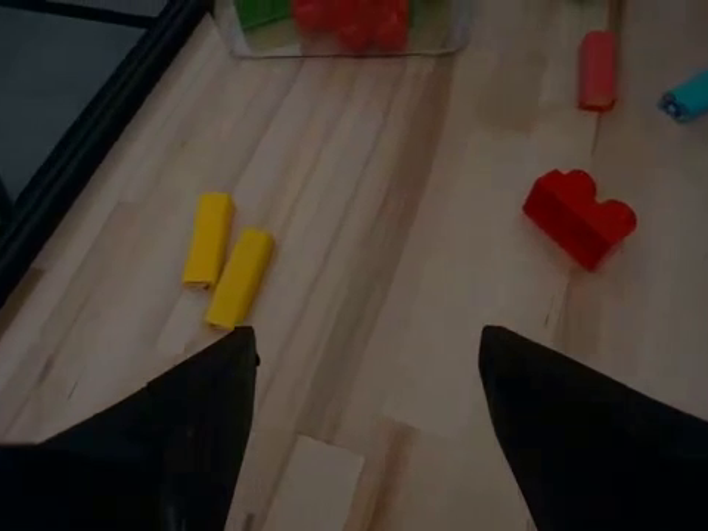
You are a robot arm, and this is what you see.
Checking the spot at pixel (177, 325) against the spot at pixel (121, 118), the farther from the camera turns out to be the spot at pixel (121, 118).
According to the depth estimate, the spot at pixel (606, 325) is 31 cm from the camera.
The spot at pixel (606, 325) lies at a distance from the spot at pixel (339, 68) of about 30 cm.
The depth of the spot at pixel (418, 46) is 44 cm.
